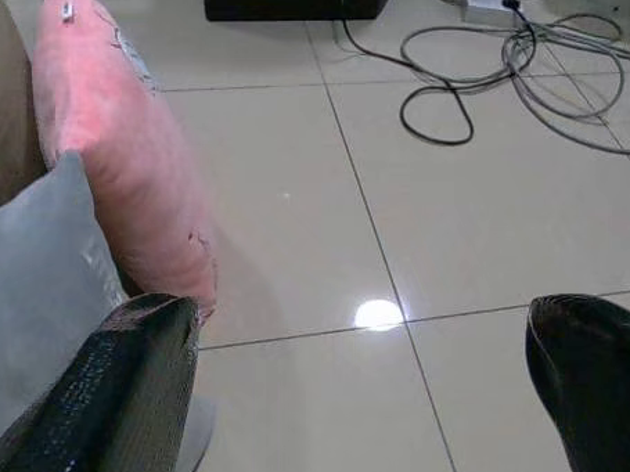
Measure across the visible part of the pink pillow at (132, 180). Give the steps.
Physical size: about 39.5 cm
Edges: (40, 15), (208, 316)
Size in pixels = sqrt((208 - 40)^2 + (316 - 15)^2) = 345 px
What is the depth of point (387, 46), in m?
1.154
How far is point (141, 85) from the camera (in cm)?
55.9
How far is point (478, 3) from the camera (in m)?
1.226
